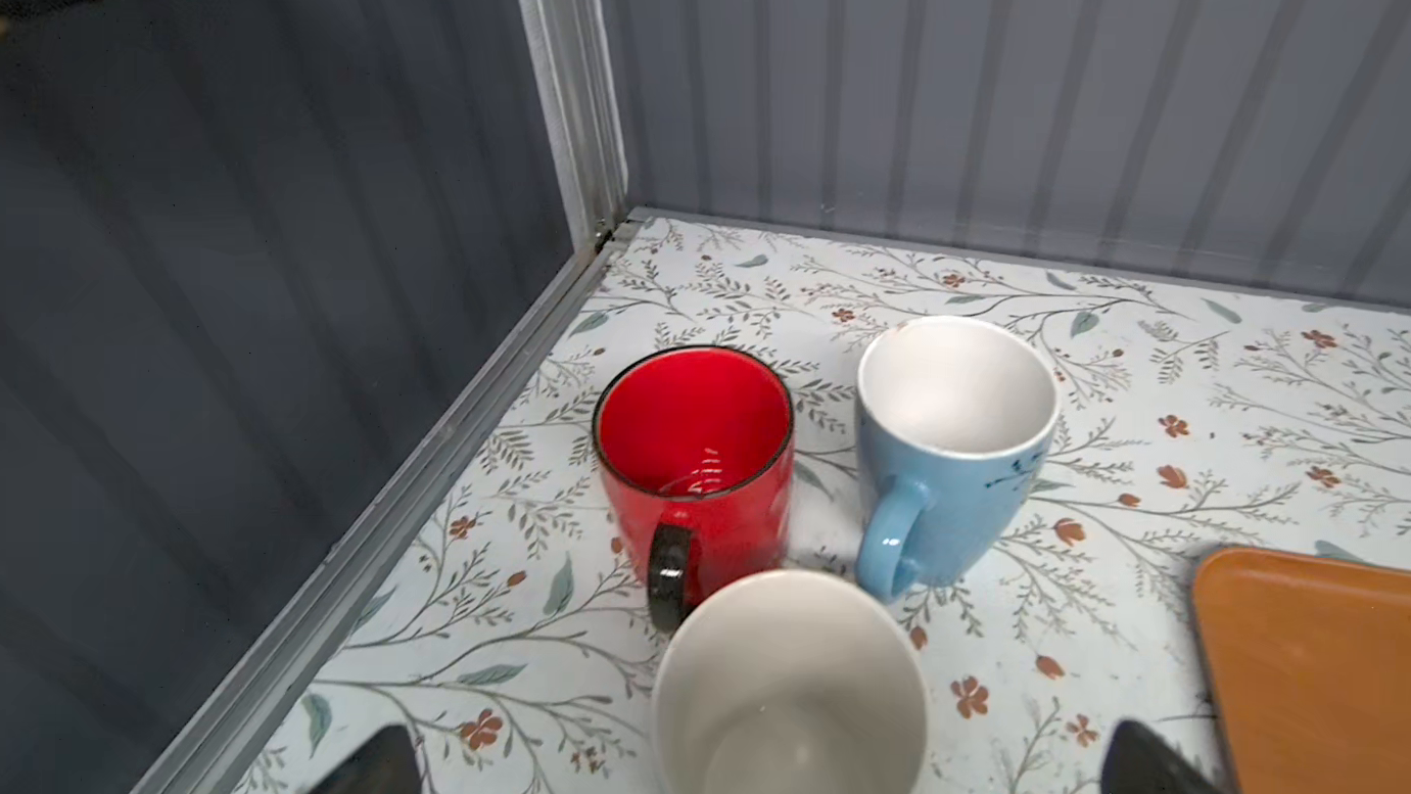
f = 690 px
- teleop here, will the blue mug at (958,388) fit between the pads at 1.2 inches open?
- No.
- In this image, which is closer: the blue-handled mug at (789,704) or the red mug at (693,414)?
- The blue-handled mug.
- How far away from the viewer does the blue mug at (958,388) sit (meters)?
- 0.326 meters.
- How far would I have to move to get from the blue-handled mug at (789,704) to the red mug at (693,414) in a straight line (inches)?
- 5.3 inches.
